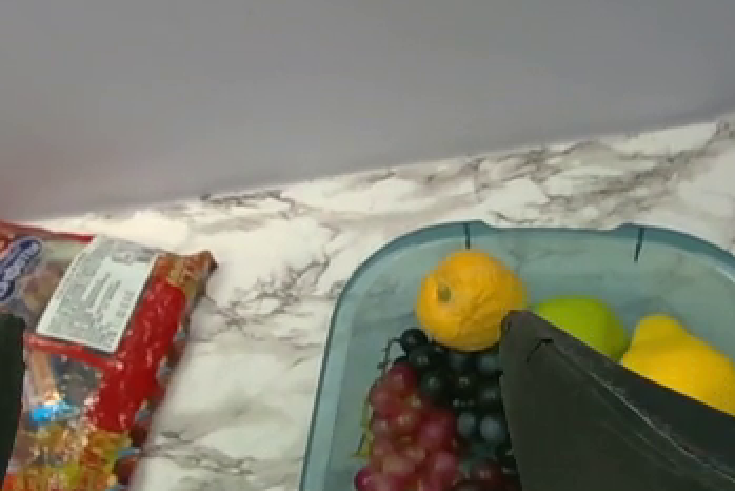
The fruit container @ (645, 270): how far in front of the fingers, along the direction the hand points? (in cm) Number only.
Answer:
21.3
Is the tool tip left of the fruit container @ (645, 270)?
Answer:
Yes.
